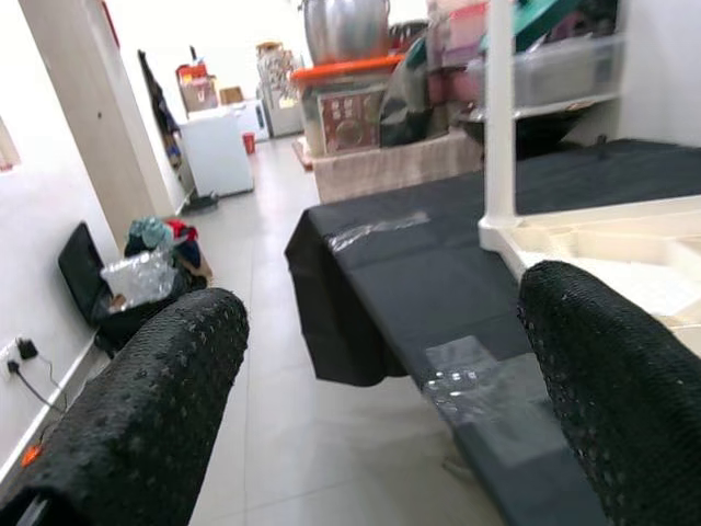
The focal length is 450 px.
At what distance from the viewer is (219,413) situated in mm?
84

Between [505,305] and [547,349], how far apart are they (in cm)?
40.5

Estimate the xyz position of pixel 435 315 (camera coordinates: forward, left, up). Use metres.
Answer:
(0.475, -0.086, -0.062)

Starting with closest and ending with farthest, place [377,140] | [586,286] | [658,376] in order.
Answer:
[658,376], [586,286], [377,140]

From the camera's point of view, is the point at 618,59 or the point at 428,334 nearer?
the point at 428,334

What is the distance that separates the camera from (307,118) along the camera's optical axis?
4.369ft

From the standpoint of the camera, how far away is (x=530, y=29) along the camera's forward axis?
1018 mm

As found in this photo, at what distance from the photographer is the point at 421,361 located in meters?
0.41

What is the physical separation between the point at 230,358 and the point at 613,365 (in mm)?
68

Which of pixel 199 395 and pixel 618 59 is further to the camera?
pixel 618 59

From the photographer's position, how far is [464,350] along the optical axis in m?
0.41

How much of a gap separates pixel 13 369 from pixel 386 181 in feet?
4.06

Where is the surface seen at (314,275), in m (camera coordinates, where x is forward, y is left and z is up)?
(0.888, 0.078, -0.037)

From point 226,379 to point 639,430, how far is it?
70 mm

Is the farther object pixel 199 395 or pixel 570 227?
pixel 570 227

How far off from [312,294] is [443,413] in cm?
59.8

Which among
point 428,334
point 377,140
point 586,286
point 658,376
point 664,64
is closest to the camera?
point 658,376

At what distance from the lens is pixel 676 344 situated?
0.07m

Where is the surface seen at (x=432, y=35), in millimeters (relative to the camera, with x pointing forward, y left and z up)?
(1317, -229, 651)

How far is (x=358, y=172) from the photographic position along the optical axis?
139.6 centimetres

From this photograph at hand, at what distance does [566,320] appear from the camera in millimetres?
81

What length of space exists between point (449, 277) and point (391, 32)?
112.3 centimetres

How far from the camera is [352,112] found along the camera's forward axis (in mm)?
1359
